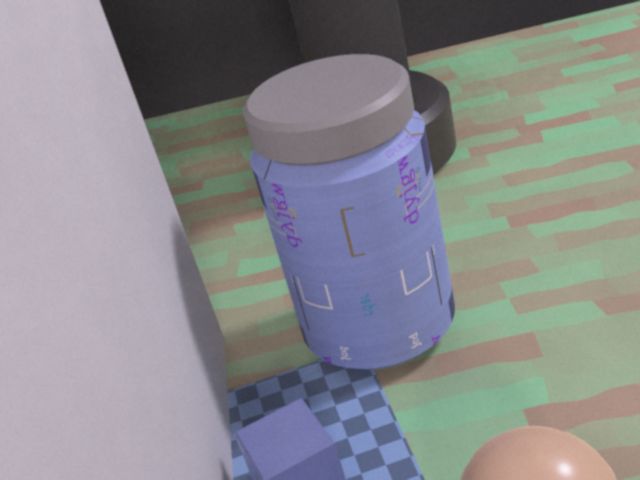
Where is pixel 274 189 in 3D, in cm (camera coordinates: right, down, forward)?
(-1.5, -1.6, 26.7)

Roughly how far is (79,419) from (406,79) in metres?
0.162

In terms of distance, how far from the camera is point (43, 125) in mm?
169

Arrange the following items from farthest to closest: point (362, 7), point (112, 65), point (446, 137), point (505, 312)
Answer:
point (446, 137), point (362, 7), point (505, 312), point (112, 65)

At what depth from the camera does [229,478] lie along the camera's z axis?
270 millimetres

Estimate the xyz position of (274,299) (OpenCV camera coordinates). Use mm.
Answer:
(-20, 26, 359)

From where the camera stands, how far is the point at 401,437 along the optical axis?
0.901ft

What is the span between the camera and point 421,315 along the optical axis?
0.291m

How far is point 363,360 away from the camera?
0.296 metres

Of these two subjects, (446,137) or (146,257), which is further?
(446,137)

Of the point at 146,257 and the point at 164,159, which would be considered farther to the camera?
the point at 164,159

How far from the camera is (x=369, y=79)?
0.267 metres

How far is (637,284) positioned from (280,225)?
0.142m

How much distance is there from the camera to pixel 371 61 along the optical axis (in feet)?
0.918

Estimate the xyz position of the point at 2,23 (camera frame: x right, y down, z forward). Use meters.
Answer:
(-0.062, -0.042, 0.160)

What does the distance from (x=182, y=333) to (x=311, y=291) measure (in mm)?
51

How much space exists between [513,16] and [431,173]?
0.365m

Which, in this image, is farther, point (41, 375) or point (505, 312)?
point (505, 312)

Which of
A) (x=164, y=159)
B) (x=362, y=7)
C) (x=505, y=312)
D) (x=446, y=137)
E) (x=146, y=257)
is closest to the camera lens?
(x=146, y=257)

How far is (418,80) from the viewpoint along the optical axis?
17.10 inches

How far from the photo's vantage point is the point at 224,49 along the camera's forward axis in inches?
23.62

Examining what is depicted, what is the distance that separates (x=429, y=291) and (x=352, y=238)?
0.041 meters

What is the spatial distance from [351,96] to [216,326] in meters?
0.118
